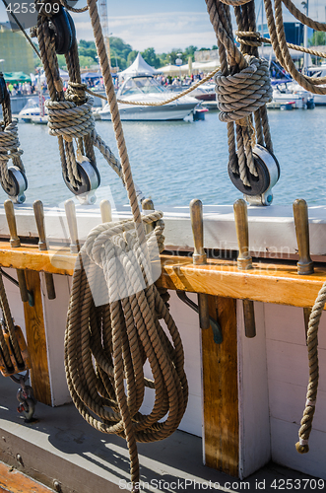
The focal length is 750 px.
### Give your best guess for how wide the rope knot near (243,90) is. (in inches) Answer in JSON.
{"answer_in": 6.5}

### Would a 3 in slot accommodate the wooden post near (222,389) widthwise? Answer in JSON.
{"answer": false}

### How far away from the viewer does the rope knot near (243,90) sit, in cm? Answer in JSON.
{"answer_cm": 223.7}

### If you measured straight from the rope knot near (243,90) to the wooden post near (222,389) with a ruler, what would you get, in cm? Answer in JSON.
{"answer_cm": 95.1}

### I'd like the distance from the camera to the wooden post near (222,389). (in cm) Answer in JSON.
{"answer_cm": 243.6}

